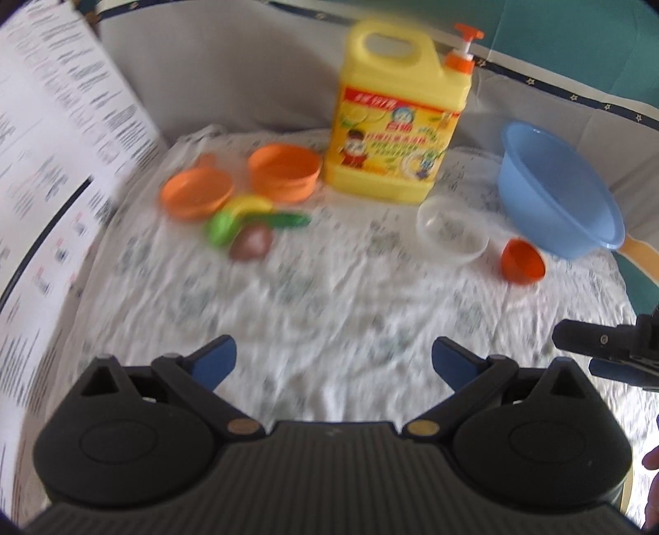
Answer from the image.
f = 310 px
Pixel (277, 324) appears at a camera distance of 269 millimetres.
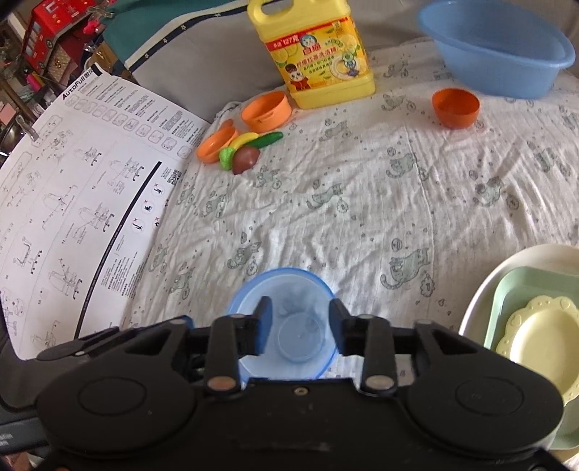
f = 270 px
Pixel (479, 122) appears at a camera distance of 272 millimetres.
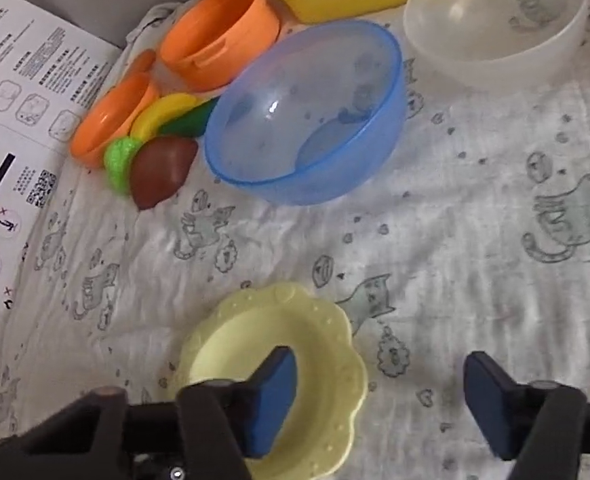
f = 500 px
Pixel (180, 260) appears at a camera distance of 277 millimetres.
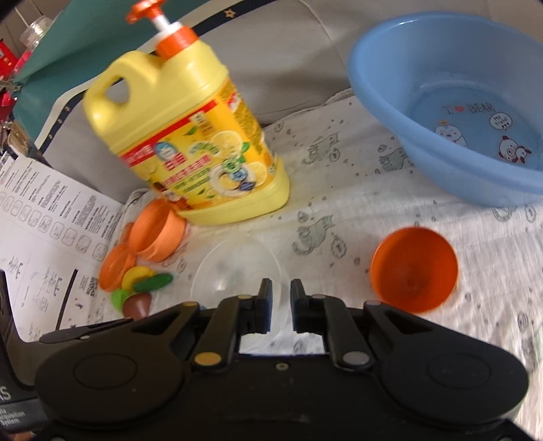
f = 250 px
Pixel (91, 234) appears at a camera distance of 468 millimetres.
